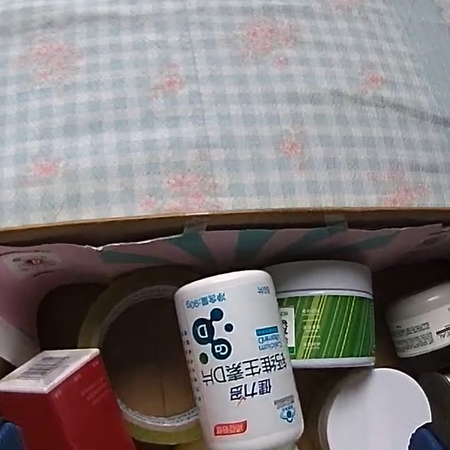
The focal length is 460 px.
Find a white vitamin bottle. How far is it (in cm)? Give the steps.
Position in the image: (240, 378)
Endpoints: (195, 398), (294, 375)
Size in pixels = √((294 - 195)² + (398 - 375)²) = 102 px
Real size ≈ 4.6 cm
Depth = focal length × real size / size in pixels = 460 × 4.6 / 102 = 20.7 cm
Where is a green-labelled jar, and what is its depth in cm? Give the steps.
Position in the image: (326, 315)
Endpoints: (319, 261), (324, 368)
Size in pixels = √((324 - 319)² + (368 - 261)²) = 107 px
Real size ≈ 5.5 cm
Depth = focal length × real size / size in pixels = 460 × 5.5 / 107 = 23.6 cm
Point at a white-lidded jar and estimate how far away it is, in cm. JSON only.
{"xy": [378, 422], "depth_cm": 24.6}
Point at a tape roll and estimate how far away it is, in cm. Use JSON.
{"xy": [144, 352], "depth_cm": 27.5}
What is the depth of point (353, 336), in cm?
23.0
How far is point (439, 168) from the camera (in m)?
0.33
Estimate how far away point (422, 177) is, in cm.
32.4
